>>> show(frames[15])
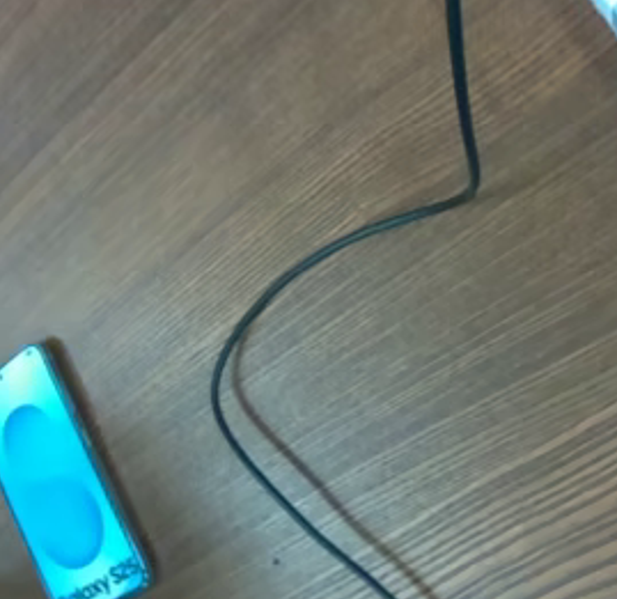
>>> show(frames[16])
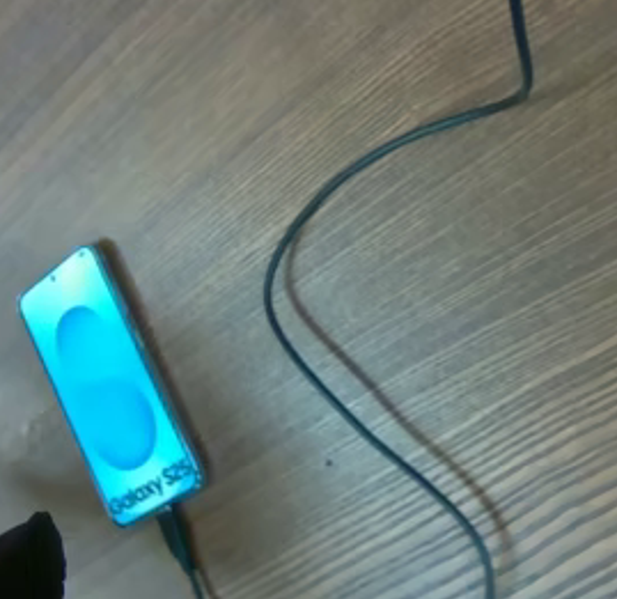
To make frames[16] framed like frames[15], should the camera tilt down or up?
Up
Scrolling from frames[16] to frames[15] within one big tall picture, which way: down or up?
Up
